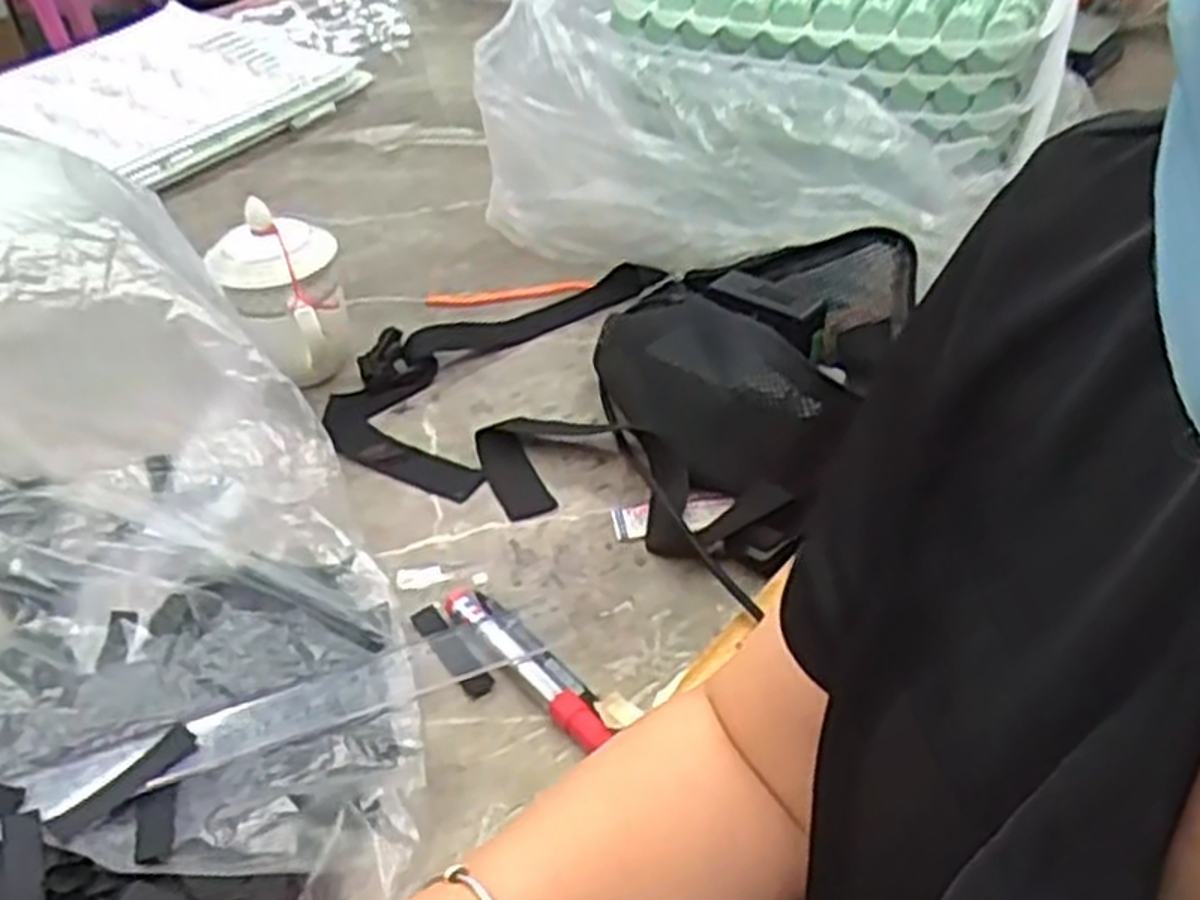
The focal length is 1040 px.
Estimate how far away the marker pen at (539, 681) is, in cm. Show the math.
Edges: (455, 591), (606, 742)
Real size across the view ~ 11.1 cm
Size in the image = sqrt((606 - 455)**2 + (742 - 591)**2) = 214 px
Depth = focal length * real size / size in the image = 1040 * 11.1 / 214 = 53.9 cm
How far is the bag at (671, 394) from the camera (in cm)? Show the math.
Edges: (323, 409), (854, 406)
Real size across the view ~ 35.4 cm
Size in the image = sqrt((854 - 323)**2 + (409 - 406)**2) = 531 px
Depth = focal length * real size / size in the image = 1040 * 35.4 / 531 = 69.3 cm
